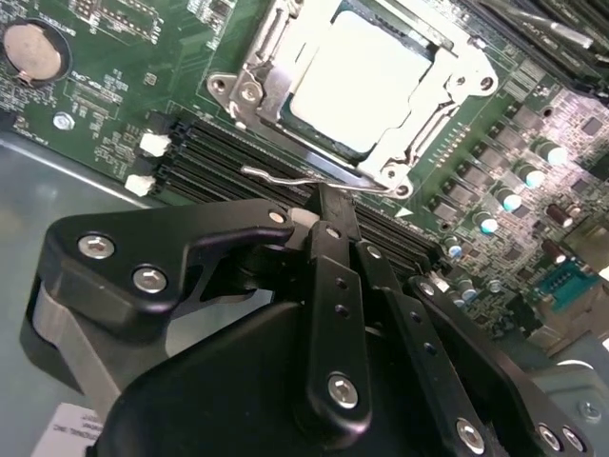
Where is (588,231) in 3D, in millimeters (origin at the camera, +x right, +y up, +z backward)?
(143, -3, -187)

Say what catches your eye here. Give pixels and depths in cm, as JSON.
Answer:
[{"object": "cpu", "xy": [366, 80], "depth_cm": 14.7}]

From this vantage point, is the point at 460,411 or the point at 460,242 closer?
the point at 460,411

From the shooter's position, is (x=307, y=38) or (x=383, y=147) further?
(x=383, y=147)

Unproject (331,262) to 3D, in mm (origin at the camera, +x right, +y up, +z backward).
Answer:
(8, -10, -103)

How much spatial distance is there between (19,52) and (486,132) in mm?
193

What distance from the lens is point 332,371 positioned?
6.8 centimetres

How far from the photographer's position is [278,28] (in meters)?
0.139

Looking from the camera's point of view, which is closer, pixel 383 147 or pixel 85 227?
pixel 85 227

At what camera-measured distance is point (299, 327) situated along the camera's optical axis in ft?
0.273

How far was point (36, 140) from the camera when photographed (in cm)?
16.6

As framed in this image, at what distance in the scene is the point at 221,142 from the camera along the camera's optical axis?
6.41 inches

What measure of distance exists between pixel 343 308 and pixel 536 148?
0.454 feet

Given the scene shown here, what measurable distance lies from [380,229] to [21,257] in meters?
0.207

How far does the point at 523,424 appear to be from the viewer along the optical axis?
82 mm

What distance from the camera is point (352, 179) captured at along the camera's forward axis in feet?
0.578

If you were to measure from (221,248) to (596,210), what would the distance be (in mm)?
192

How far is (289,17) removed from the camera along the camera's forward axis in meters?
0.137
